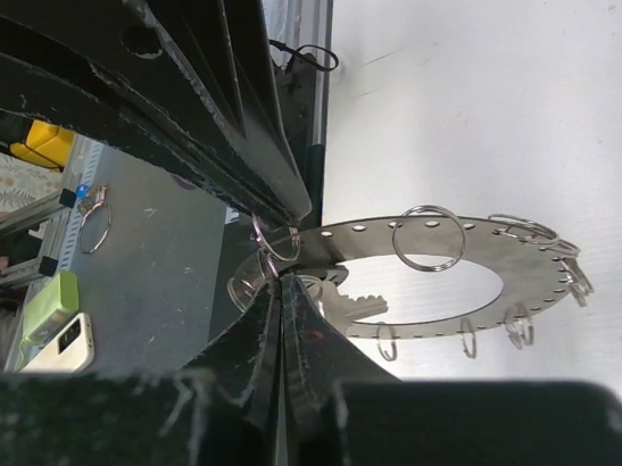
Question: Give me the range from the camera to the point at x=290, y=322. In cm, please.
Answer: 10.5

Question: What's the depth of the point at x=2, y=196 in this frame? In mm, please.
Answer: 2267

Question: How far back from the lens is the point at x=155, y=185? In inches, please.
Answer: 27.0

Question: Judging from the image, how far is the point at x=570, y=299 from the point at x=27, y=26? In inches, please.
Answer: 13.4

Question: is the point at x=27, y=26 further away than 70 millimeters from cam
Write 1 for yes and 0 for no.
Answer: 1

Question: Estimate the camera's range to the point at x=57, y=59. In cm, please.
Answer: 10.6

